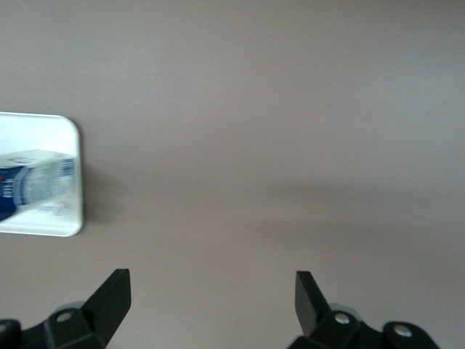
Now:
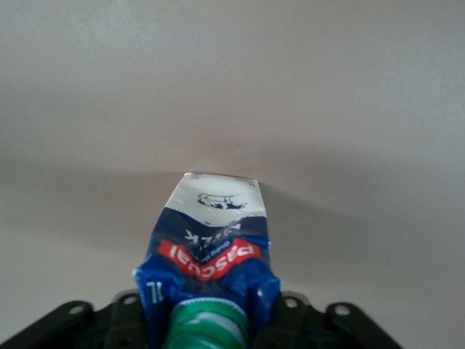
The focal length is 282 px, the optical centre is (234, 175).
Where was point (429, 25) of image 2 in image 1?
[363, 81]
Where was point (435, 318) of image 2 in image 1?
[412, 255]
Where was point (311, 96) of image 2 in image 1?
[306, 126]
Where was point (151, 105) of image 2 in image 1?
[219, 142]
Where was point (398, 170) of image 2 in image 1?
[364, 161]
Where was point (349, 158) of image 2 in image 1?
[333, 157]
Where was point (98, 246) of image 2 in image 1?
[192, 229]
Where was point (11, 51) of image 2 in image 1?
[146, 124]
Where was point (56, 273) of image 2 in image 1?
[167, 250]
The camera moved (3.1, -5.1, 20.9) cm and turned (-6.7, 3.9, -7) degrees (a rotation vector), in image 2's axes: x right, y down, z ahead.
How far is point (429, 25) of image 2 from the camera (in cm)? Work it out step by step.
Same point in image 1: (363, 81)
Lens distortion: small
With the camera's turn undone = (363, 81) rotated by (6.7, -3.9, 7) degrees = (358, 62)
Shift in x = 358 - 429 = -71 px
Pixels from centre = 358 - 234 = 124 px
Depth = (focal length × move right - pixels from centre × move ahead) / shift = (282 × 3.1 - 124 × 20.9) / (-71) = (874.2 - 2591.6) / (-71) = -1717.4 / (-71) = 24.2 cm
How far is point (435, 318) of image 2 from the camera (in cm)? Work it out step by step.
Same point in image 1: (412, 255)
Lens distortion: small
With the camera's turn undone = (412, 255) rotated by (6.7, -3.9, 7) degrees = (373, 237)
Shift in y = 237 - 318 = -81 px
Pixels from centre = 237 - 175 = 62 px
Depth = (focal length × move down - pixels from centre × move ahead) / shift = (282 × (-5.1) - 62 × 20.9) / (-81) = (-1438.2 - 1295.8) / (-81) = -2734 / (-81) = 33.8 cm
